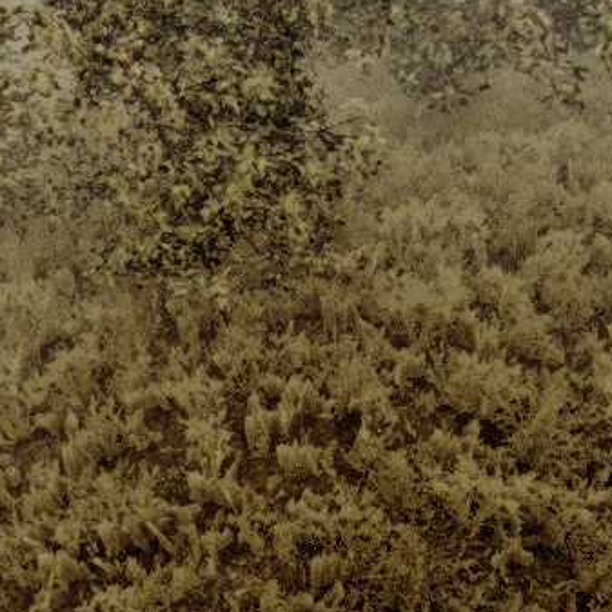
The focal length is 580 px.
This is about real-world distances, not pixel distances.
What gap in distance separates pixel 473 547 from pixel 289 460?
1305 millimetres

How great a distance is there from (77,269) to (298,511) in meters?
3.77

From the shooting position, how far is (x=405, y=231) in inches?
243

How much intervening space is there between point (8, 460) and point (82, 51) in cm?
292

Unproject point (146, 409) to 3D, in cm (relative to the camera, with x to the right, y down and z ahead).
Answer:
(-138, 86, 490)

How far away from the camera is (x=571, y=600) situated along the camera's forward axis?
383 centimetres

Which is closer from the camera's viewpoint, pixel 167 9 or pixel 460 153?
pixel 167 9

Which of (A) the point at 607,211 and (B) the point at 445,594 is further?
(A) the point at 607,211

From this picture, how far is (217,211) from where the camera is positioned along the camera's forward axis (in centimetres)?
379

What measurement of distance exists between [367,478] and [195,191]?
2.33 metres

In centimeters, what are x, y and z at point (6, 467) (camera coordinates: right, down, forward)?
(-225, 120, 420)

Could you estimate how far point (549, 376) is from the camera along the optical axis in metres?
5.05

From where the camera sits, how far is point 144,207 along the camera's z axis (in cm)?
383

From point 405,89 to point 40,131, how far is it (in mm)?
5447

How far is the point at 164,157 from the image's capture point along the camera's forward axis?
426cm

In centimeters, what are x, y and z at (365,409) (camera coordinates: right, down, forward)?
(41, 75, 457)

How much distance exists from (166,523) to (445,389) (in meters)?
2.29

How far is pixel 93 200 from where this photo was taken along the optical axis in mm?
6734

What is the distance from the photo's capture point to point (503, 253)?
6443 millimetres

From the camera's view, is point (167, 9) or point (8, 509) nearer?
point (167, 9)

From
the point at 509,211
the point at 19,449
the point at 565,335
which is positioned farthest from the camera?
the point at 509,211

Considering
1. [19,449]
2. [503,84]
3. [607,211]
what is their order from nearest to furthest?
1. [19,449]
2. [607,211]
3. [503,84]

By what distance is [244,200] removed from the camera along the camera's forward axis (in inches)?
149
